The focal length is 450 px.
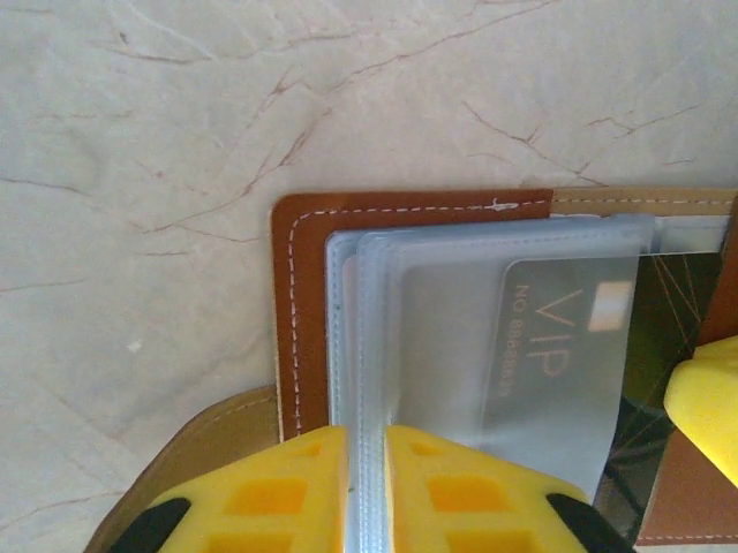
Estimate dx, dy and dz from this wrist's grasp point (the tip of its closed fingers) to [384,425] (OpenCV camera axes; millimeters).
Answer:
(4, -5, 1)

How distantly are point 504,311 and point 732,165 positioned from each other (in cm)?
6.7

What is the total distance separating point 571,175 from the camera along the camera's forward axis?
9.6 cm

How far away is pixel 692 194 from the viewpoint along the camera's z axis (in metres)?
0.10

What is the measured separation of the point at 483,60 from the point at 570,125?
23mm

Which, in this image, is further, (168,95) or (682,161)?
(682,161)

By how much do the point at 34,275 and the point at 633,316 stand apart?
0.391ft

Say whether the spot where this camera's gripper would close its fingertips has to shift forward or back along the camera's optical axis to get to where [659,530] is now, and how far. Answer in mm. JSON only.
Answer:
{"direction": "forward", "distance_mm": 36}

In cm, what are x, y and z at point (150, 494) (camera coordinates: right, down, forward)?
(-4.4, 4.5, 9.3)

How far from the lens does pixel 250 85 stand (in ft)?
0.25

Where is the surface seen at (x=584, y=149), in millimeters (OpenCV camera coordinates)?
(47, -27, 94)

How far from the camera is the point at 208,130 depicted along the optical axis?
78mm

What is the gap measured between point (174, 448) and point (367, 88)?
8.2cm

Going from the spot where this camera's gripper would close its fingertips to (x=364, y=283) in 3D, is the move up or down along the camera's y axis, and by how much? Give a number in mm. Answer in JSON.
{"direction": "up", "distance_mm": 34}

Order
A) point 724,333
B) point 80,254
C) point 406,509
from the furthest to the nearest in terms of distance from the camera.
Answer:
point 724,333
point 80,254
point 406,509

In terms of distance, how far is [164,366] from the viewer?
0.09 m

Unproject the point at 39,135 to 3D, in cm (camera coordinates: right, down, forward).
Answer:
(-5.3, -2.3, 7.3)

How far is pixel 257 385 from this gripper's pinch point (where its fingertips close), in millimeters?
27

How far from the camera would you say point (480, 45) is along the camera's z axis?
83mm

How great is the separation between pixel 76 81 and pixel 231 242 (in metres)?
0.04

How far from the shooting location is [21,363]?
85 millimetres

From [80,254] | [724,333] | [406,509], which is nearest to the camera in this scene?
[406,509]

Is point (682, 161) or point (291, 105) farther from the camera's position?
point (682, 161)

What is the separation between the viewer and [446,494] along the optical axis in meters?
0.07

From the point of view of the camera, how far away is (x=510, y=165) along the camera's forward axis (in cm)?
9.2

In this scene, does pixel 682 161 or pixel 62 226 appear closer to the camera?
pixel 62 226

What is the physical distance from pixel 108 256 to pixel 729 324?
138 mm
